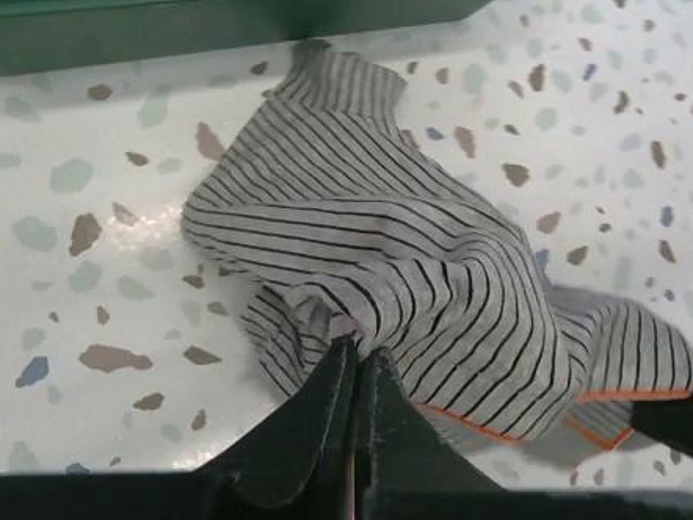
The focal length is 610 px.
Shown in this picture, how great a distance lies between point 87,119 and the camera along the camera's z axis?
297mm

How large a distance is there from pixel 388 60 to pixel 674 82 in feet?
0.78

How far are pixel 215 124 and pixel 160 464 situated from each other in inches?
6.65

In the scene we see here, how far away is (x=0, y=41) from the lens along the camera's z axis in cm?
23.6

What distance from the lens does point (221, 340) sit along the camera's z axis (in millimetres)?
310

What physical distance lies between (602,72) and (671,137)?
2.97 inches

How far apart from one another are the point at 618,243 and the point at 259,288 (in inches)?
9.77

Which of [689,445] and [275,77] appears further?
[275,77]

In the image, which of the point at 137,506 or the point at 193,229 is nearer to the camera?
the point at 137,506

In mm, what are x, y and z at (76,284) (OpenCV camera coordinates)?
(-124, 11, 290)

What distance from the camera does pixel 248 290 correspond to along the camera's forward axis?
317 millimetres

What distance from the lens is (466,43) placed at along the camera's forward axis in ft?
1.23

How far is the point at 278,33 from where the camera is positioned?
31.3 centimetres

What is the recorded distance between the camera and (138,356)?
0.30m

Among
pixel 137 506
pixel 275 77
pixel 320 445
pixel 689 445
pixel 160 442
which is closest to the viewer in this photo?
pixel 137 506

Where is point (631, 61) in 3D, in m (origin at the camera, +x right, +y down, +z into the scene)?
(0.205, -0.143, 0.423)

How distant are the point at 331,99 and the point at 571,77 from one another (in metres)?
0.18

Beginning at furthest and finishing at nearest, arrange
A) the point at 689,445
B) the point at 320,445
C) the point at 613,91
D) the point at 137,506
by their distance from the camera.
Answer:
the point at 613,91 → the point at 689,445 → the point at 320,445 → the point at 137,506

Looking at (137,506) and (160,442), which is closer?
(137,506)

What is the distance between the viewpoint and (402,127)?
1.160ft

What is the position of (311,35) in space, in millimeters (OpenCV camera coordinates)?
(-19, -122, 332)

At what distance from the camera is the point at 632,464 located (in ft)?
1.29

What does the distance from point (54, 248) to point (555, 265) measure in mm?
285
